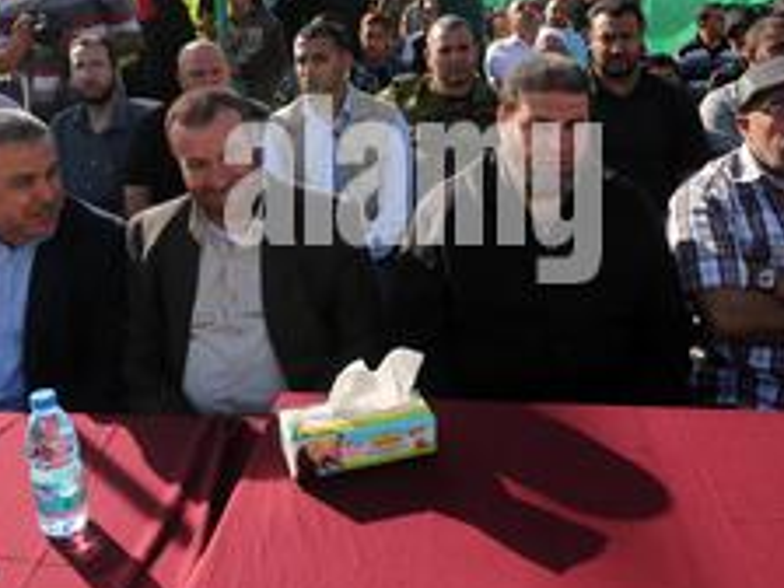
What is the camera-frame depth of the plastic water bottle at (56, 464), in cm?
188.1
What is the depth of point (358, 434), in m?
1.983
